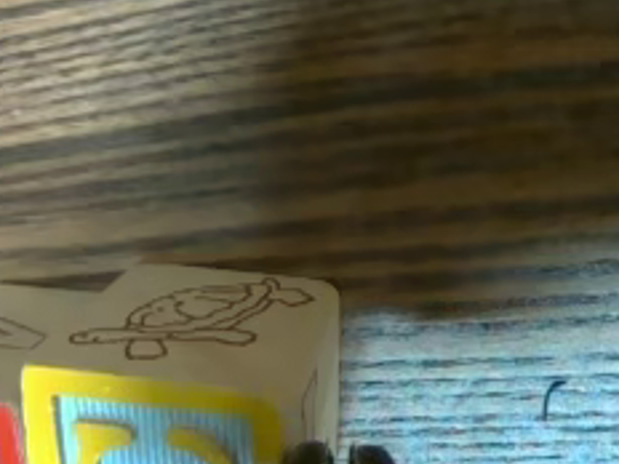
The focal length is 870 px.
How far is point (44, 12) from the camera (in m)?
0.115
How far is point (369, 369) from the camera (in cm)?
11.9
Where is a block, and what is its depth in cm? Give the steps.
Pixel: (174, 393)
Opposite edges: (26, 427), (287, 445)
Apparent size = √((287 - 26)² + (445 - 427)²) = 262 px
Actual size ≈ 2.9 cm
Distance = focal length · actual size / apparent size = 870 · 2.9 / 262 = 9.6 cm
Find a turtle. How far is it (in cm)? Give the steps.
Pixel: (198, 313)
Opposite edges: (70, 339), (307, 302)
Apparent size = √((307 - 70)² + (339 - 302)²) = 240 px
Actual size ≈ 2.9 cm
Distance = focal length · actual size / apparent size = 870 · 2.9 / 240 = 10.5 cm
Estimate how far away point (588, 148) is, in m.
0.105
